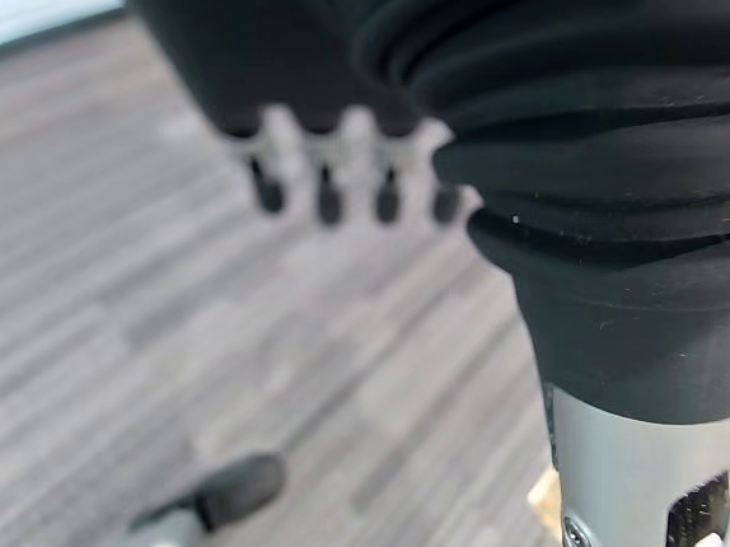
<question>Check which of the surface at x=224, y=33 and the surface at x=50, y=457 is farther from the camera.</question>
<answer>The surface at x=50, y=457.</answer>
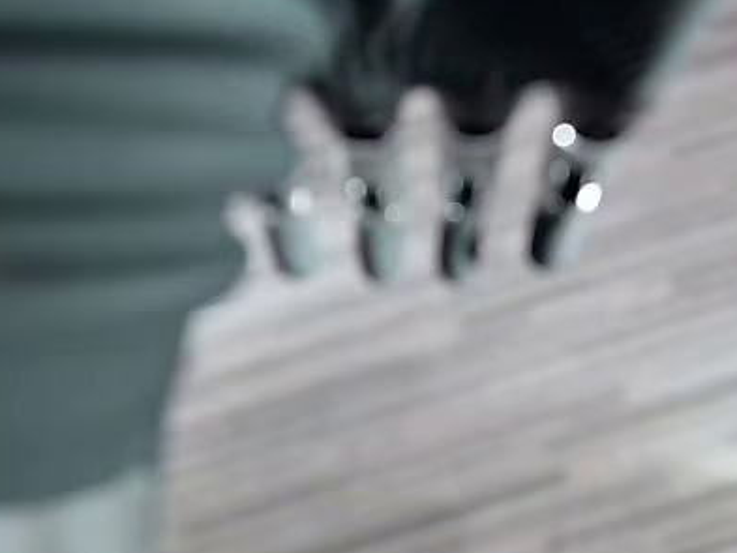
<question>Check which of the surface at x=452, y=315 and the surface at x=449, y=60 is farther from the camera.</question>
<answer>The surface at x=452, y=315.</answer>
